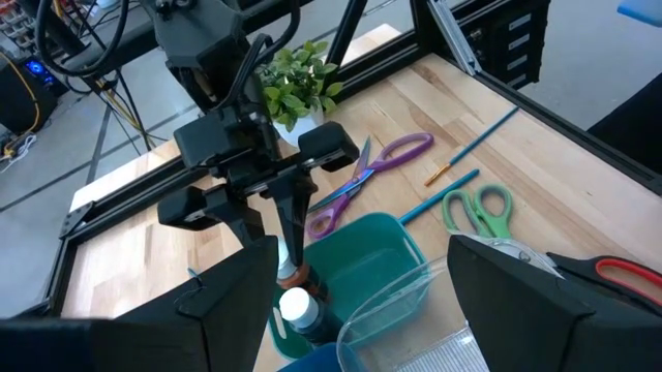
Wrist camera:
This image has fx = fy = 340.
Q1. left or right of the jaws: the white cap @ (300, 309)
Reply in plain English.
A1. To line up with the white cap @ (300, 309), the gripper must shift left.

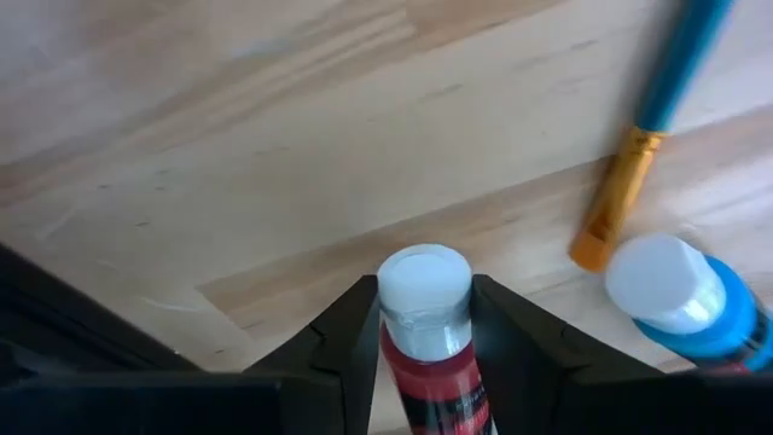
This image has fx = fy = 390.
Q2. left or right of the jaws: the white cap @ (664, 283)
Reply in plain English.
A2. To line up with the white cap @ (664, 283), the gripper must shift right.

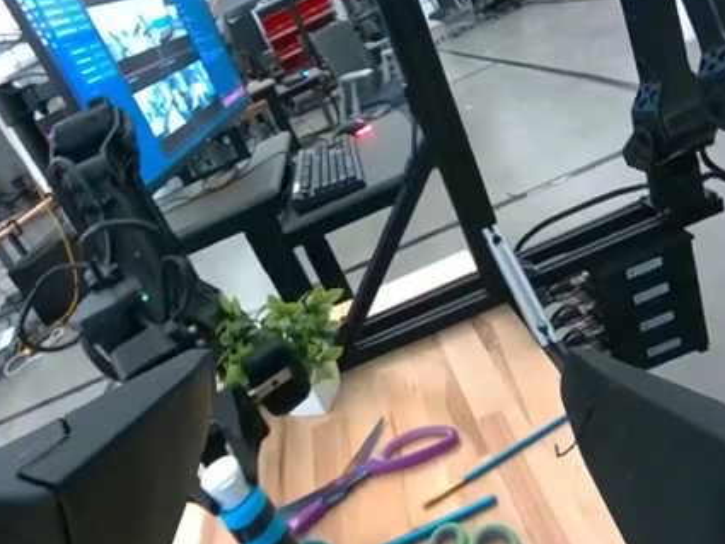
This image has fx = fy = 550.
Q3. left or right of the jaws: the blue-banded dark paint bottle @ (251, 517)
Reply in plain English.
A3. To line up with the blue-banded dark paint bottle @ (251, 517), the gripper must shift left.

